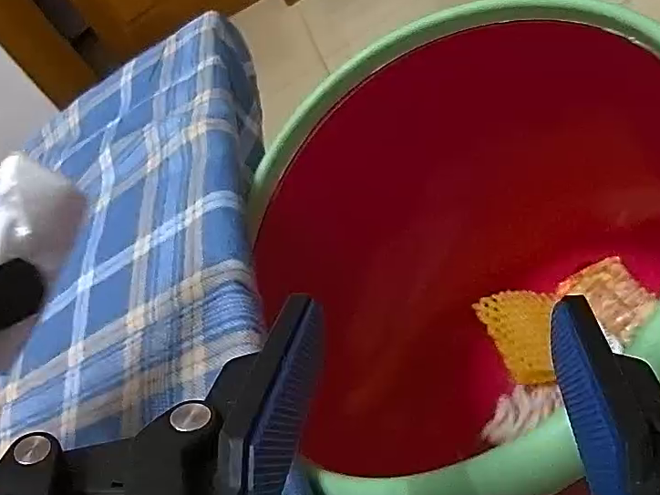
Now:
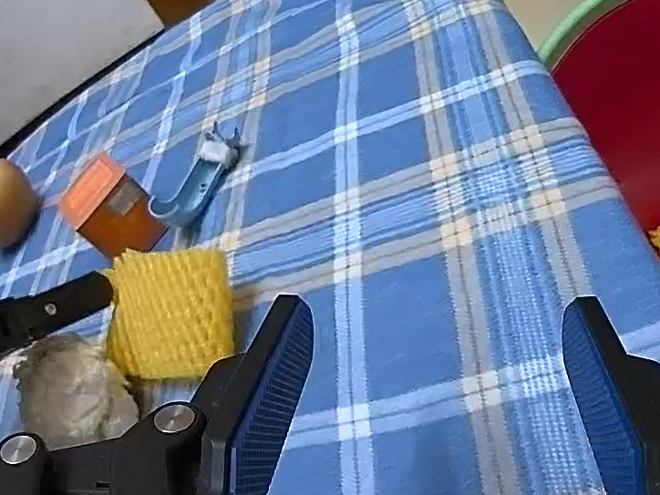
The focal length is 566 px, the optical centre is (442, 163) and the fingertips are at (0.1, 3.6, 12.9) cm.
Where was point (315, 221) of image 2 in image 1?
[56, 375]
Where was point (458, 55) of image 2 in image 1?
[171, 189]
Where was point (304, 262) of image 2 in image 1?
[46, 415]
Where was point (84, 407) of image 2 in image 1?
out of view
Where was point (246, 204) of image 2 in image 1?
[24, 355]
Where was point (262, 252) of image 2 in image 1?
[26, 404]
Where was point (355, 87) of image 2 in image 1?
[100, 231]
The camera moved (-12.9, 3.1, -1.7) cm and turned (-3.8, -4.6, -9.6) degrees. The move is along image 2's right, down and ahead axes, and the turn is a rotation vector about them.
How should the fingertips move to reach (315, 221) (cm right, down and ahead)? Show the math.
Match in image 1: (56, 375)
Lens distortion: too large to triangulate
Estimated depth ≈ 25.4 cm
Right of the camera = (x - centre x) * depth / focal length = (315 - 442) * 25.4 / 566 = -5.7 cm
Down from the camera = (y - centre y) * depth / focal length = (221 - 163) * 25.4 / 566 = 2.6 cm
Offset = (right, down, depth) - fingertips = (-5.7, 2.6, 25.4) - (0.1, 3.6, 12.9) = (-5.8, -1.0, 12.5) cm
Between the fingers? no
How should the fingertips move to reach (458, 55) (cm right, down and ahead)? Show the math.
Match in image 1: (171, 189)
Lens distortion: too large to triangulate
Estimated depth ≈ 30.2 cm
Right of the camera = (x - centre x) * depth / focal length = (458 - 442) * 30.2 / 566 = 0.9 cm
Down from the camera = (y - centre y) * depth / focal length = (55 - 163) * 30.2 / 566 = -5.8 cm
Offset = (right, down, depth) - fingertips = (0.9, -5.8, 30.2) - (0.1, 3.6, 12.9) = (0.8, -9.4, 17.3) cm
Between the fingers? no
